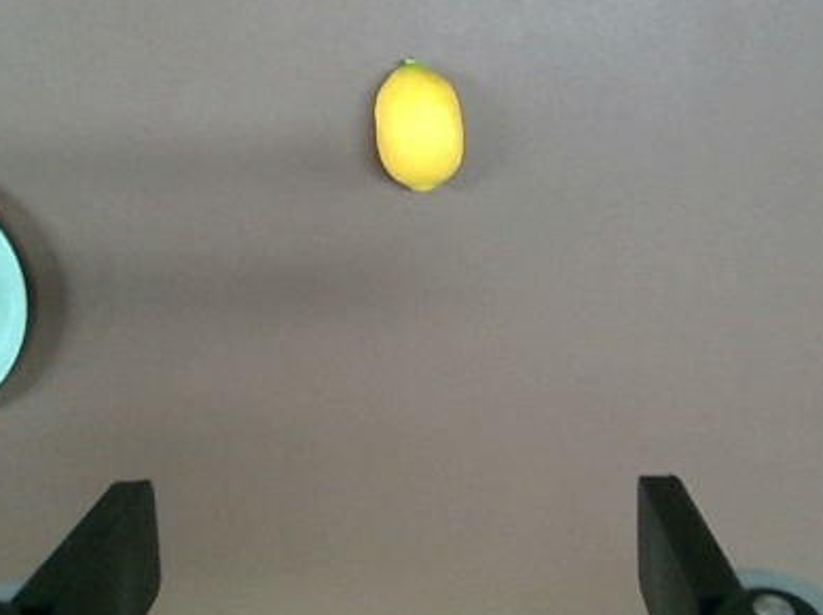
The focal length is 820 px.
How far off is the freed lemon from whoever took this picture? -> 541 millimeters
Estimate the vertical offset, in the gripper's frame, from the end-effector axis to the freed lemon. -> 67 millimeters up
